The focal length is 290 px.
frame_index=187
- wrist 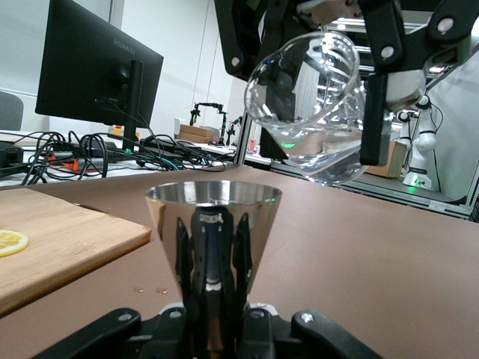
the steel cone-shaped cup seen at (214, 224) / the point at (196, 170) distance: 98.3 centimeters
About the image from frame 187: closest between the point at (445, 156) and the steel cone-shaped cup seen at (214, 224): The steel cone-shaped cup seen at (214, 224)
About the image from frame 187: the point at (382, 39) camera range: 17.8 centimeters
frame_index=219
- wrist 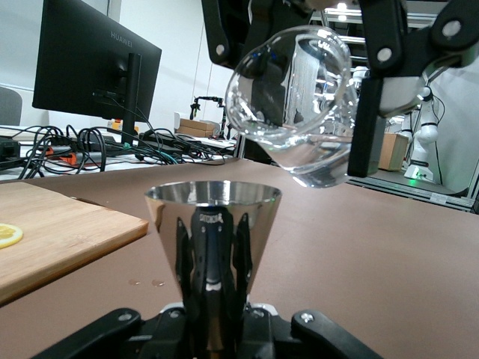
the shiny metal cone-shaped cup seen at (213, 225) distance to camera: 8.6 centimeters
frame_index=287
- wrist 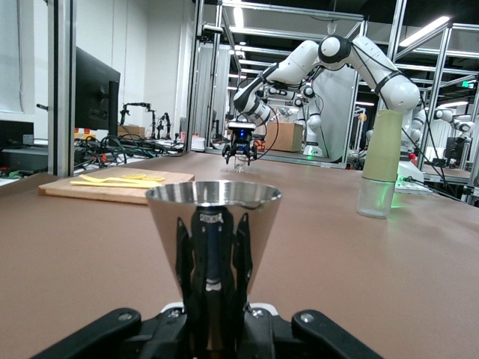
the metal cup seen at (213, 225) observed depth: 8.5 centimeters
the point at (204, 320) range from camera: 9.5 centimeters
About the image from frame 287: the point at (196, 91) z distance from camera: 181.9 centimeters
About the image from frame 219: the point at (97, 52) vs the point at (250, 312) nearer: The point at (250, 312)
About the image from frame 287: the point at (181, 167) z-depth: 112.7 centimeters
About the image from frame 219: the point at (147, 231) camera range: 39.7 centimeters
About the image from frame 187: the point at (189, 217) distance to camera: 8.4 centimeters
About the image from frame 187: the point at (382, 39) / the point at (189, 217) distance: 17.1 centimeters
